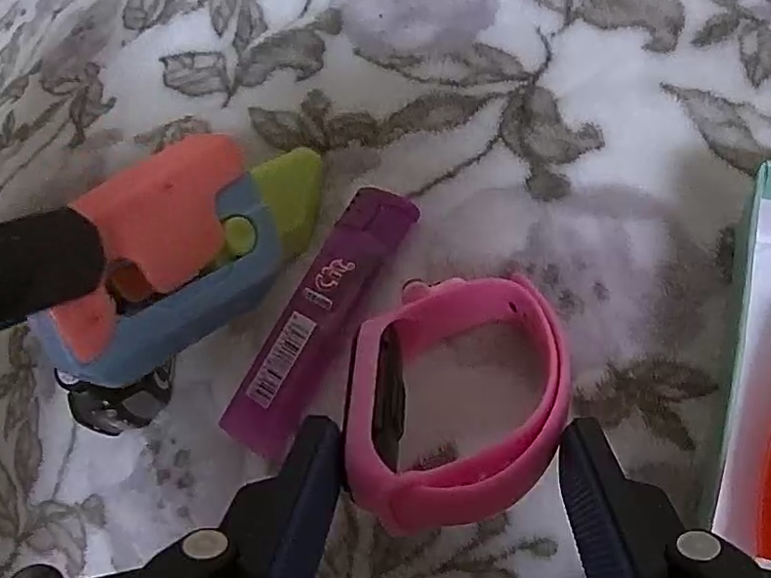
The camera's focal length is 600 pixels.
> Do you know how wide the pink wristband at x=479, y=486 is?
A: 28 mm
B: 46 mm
B
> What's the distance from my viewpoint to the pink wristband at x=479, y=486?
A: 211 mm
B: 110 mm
B
